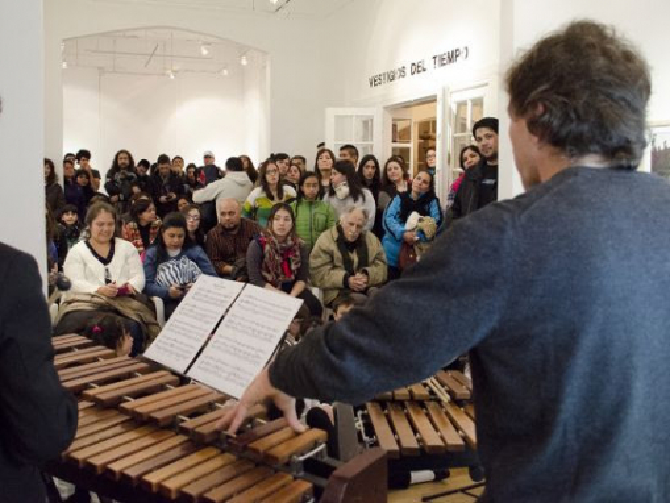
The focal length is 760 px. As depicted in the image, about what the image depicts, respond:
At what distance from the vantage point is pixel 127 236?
6454 mm

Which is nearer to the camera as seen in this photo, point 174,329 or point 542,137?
point 542,137

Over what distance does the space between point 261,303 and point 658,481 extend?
1326 millimetres

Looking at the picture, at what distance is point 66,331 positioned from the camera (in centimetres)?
442

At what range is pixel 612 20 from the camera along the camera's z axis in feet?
15.9

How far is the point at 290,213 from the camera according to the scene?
5778 mm

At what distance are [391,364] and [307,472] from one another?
0.78 metres

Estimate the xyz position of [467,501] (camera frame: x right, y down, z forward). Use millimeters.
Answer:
(605, 1137, 3477)

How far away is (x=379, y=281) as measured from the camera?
5.87 meters

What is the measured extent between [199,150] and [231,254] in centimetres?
1128

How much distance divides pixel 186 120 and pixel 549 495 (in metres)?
16.6

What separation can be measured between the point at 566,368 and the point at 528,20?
420 centimetres

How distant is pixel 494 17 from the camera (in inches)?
290

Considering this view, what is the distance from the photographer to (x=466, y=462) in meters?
2.49

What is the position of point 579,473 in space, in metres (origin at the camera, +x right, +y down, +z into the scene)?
(0.34, 0.31, 1.07)

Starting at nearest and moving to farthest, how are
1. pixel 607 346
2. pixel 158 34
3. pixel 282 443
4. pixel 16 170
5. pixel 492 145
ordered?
pixel 607 346, pixel 282 443, pixel 16 170, pixel 492 145, pixel 158 34

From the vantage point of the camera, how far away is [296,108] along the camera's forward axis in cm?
1150

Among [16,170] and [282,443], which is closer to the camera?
[282,443]

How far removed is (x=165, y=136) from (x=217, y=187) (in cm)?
967

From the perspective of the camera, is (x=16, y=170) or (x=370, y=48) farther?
(x=370, y=48)

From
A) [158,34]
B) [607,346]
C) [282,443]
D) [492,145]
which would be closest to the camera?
[607,346]

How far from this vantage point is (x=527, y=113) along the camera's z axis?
1187 millimetres

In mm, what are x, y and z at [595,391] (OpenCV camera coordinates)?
(360, 194, 1060)
